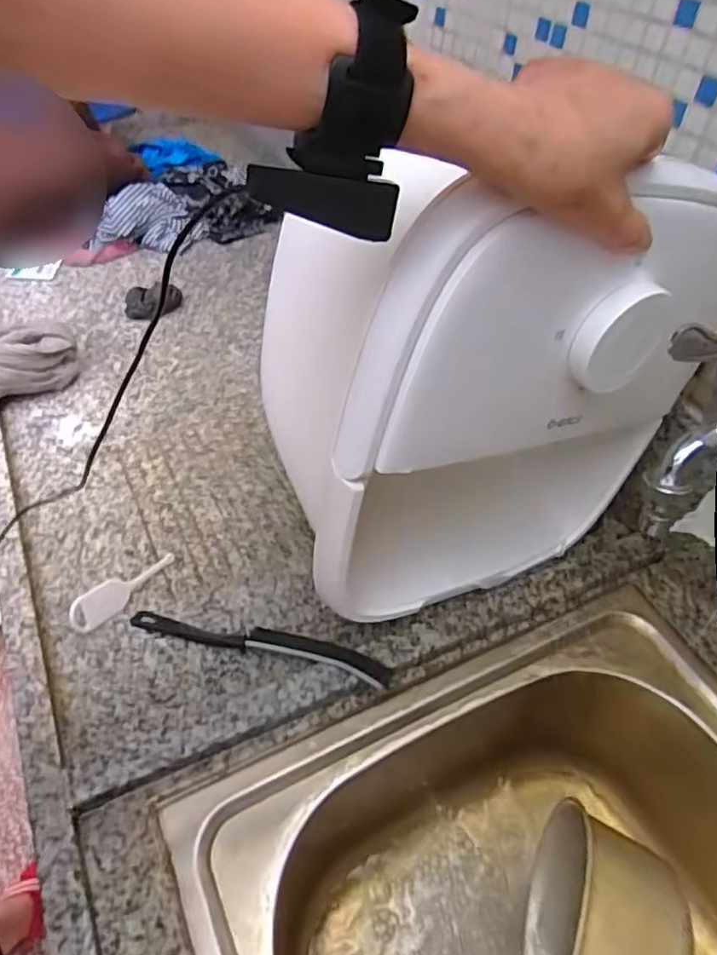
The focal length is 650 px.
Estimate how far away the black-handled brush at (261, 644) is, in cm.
55.2
